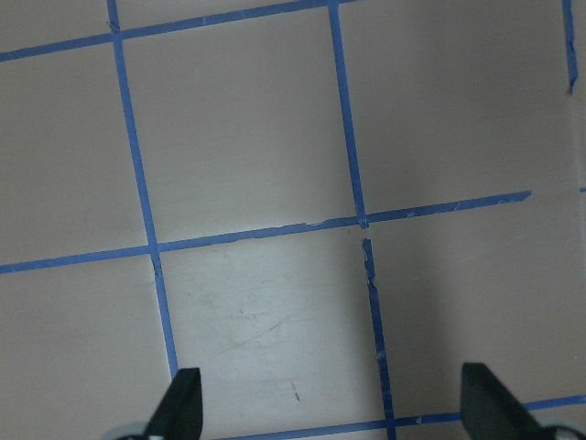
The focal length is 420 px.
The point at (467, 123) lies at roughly 46.3 centimeters from the camera.
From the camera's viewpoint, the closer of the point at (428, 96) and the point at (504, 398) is the point at (504, 398).
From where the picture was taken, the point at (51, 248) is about 49.4 centimeters away.
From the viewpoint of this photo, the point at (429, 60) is 45.9 centimeters away.
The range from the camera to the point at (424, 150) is 46.7 centimeters.
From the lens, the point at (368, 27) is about 45.9 centimeters away.
